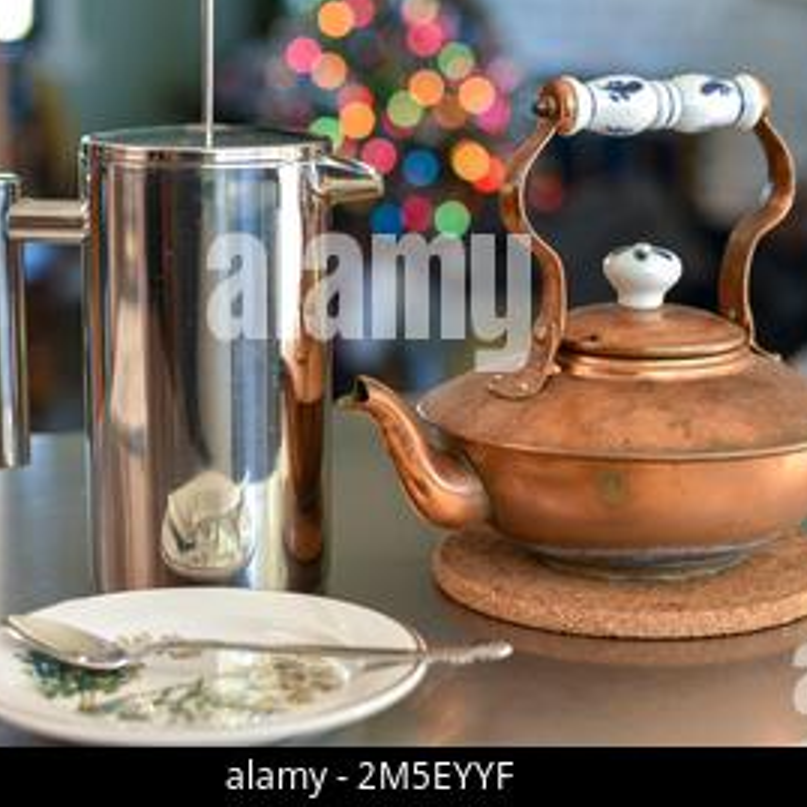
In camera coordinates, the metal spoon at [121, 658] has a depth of 1.34 m.
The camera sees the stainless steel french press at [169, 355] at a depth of 1.42 m.
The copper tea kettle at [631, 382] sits 1.41 m from the camera.
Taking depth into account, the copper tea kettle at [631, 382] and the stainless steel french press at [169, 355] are 0.20 m apart.
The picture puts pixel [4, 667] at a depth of 1.33 m.
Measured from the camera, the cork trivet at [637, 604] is 1.42 m away.
